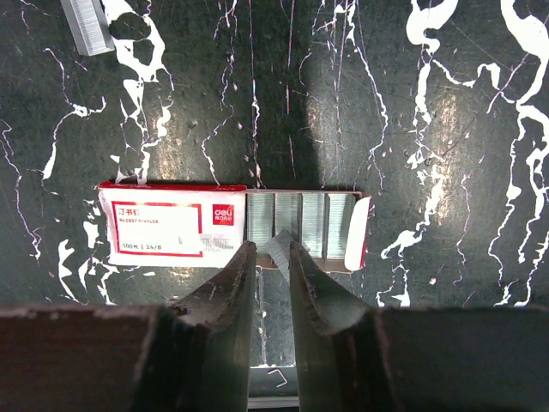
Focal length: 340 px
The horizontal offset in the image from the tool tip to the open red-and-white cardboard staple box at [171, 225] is 0.048m left.
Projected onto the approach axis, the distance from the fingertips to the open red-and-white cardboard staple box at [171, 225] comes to 0.015m.
